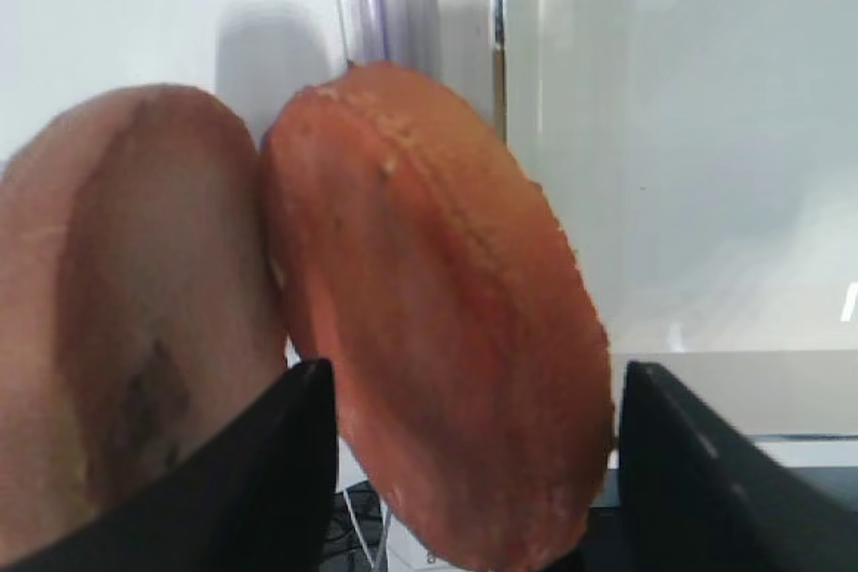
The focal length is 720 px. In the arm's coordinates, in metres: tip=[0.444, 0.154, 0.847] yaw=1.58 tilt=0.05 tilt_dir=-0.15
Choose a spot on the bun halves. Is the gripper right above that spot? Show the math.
Bun halves: at (428, 344)
Spot straight below the gripper: (479, 390)
Offset right in the image ≈ -0.008 m
Offset up in the image ≈ 0.011 m
Image right, in the arm's axes = (cos(yaw), sin(yaw)) = (cos(1.58), sin(1.58)) = (-0.009, 1.000)
Image up, in the arm's axes = (-sin(yaw), cos(yaw)) = (-1.000, -0.009)
Move = offset right × image right + offset up × image up = -0.008 × (-0.009, 1.000) + 0.011 × (-1.000, -0.009) = (-0.011, -0.008) m
New position = tip + move = (0.444, 0.154) + (-0.011, -0.008) = (0.433, 0.146) m
Distance to move = √((-0.011)² + (-0.008)²) = 0.014 m
Lined up (within 0.02 m)? 0.014 < 0.02, so yes
